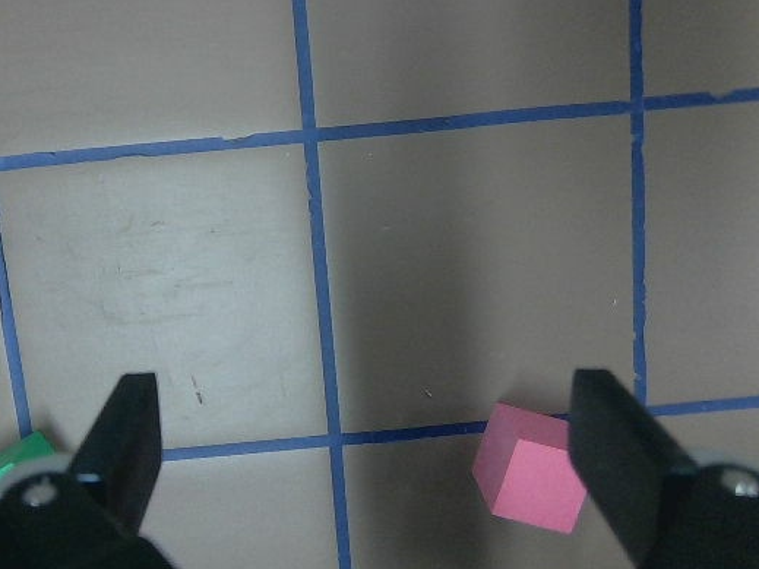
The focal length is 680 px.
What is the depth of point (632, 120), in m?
0.505
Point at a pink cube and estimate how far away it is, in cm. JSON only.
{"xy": [528, 480], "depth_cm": 48.5}
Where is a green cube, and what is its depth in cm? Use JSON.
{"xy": [34, 446], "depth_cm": 52.8}
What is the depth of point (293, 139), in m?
0.507
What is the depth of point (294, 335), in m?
0.530
